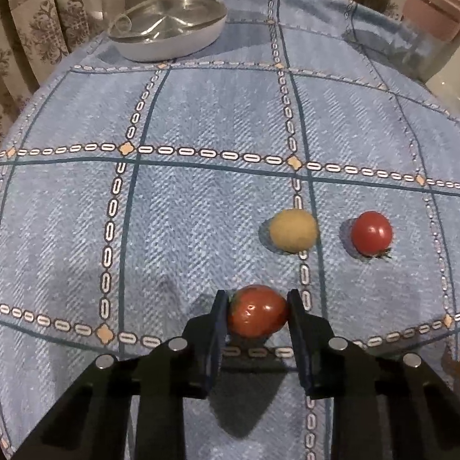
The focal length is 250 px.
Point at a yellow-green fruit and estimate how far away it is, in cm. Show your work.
Position in the image: (292, 228)
Endpoints: (270, 238), (315, 222)
Size in the image = sqrt((315 - 270)^2 + (238 - 222)^2) = 48 px
Physical size ≈ 2.8 cm
Depth = focal length * physical size / size in the image = 250 * 2.8 / 48 = 14.6 cm
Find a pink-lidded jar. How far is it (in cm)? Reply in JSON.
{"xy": [413, 52], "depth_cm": 25.2}
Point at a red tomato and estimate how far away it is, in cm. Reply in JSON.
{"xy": [370, 230], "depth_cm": 14.6}
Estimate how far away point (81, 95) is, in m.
0.170
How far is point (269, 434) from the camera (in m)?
0.115
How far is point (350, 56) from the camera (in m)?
0.253
